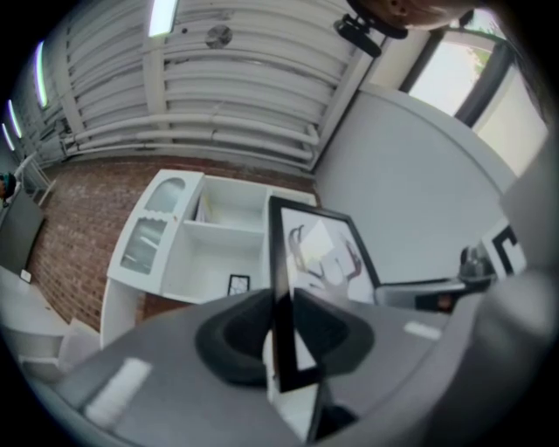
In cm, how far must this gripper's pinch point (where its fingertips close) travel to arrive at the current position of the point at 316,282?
3.2

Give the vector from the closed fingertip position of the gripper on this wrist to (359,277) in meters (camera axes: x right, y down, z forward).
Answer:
(0.086, 0.012, 0.028)

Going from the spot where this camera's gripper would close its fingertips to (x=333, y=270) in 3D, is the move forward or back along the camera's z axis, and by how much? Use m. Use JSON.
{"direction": "forward", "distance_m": 0.024}

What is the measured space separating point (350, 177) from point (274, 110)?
1031 millimetres

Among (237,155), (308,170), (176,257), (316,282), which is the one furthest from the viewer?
(308,170)

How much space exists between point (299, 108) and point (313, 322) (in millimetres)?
1709

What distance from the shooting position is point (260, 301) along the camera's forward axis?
8.4 centimetres

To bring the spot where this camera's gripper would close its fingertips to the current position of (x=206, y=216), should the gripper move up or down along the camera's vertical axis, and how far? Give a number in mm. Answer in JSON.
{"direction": "up", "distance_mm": 94}

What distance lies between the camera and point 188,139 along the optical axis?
1060mm

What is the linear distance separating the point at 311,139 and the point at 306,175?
0.464m

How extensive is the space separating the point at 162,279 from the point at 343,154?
153.6cm

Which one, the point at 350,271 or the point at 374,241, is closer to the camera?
the point at 350,271

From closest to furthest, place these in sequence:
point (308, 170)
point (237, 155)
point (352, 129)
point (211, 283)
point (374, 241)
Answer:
point (211, 283), point (374, 241), point (352, 129), point (237, 155), point (308, 170)

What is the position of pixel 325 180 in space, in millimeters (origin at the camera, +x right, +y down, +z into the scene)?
(484, -461, 1355)

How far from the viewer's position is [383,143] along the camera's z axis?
0.693m

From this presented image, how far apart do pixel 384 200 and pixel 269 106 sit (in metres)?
1.375

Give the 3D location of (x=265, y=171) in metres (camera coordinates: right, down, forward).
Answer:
(-0.171, -0.557, 1.374)

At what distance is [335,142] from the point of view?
1222 mm

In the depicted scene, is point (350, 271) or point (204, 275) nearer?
point (350, 271)

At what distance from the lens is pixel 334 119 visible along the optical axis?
1.080 metres

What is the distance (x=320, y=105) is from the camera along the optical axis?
1.138 m

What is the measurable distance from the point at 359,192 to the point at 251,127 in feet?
3.501

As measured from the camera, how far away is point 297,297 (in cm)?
9.6

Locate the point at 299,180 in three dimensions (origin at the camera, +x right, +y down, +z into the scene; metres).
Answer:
(0.211, -0.488, 1.465)

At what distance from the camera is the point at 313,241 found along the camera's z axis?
144 mm

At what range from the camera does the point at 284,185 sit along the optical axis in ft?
4.346

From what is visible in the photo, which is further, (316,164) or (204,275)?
(316,164)
